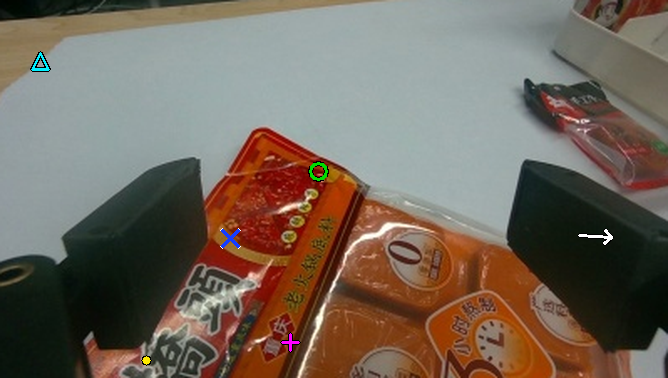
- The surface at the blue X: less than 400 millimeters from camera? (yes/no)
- yes
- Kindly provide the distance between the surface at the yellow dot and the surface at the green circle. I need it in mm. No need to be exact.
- The direct distance between the surface at the yellow dot and the surface at the green circle works out to 141 millimeters.
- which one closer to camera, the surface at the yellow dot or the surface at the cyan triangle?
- In the depth comparison of the surface at the yellow dot and the surface at the cyan triangle, the closer one is the surface at the yellow dot.
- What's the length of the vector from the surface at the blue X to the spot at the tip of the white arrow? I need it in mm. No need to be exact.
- The surface at the blue X and the spot at the tip of the white arrow sit about 174 millimeters from each other.
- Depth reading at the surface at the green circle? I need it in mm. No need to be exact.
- In camera coordinates, the surface at the green circle has a depth of 241 millimeters.
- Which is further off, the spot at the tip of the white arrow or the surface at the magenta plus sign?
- Between the spot at the tip of the white arrow and the surface at the magenta plus sign, the more distant from the lens is the surface at the magenta plus sign.
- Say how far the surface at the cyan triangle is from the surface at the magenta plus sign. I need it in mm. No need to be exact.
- The vector from the surface at the cyan triangle to the surface at the magenta plus sign has a length of 296 millimeters.
